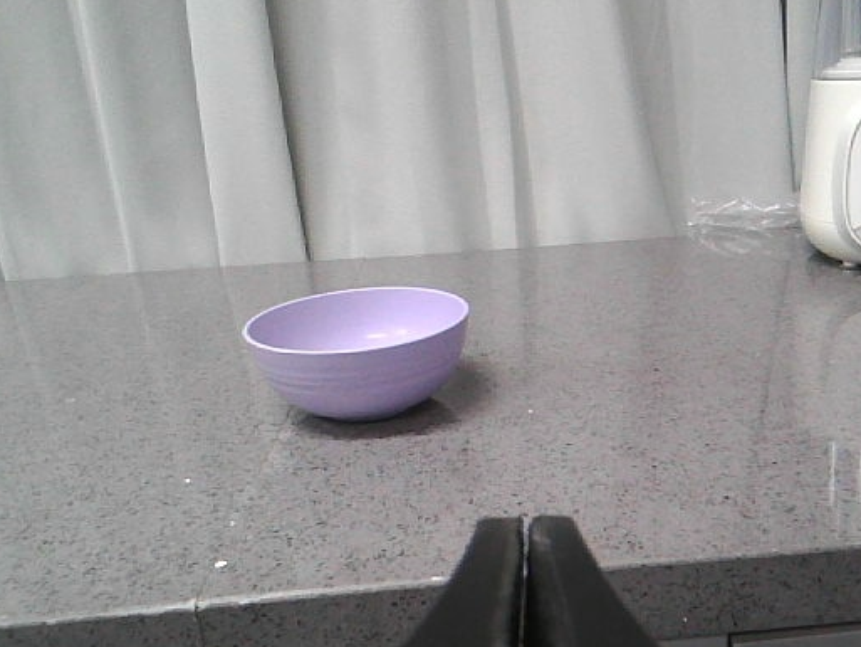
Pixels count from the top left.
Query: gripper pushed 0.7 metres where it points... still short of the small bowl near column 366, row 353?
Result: No.
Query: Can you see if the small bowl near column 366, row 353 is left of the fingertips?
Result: Yes.
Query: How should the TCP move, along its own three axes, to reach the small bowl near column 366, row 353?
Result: 0.081 metres left; 0.080 metres down; 0.316 metres forward.
